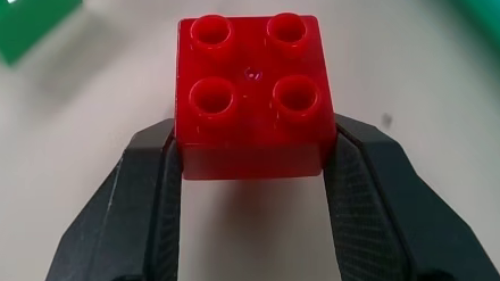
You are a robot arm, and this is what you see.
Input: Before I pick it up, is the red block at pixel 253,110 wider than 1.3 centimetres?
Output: Yes.
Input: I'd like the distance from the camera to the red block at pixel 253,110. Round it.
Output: The red block at pixel 253,110 is at a depth of 3 inches.
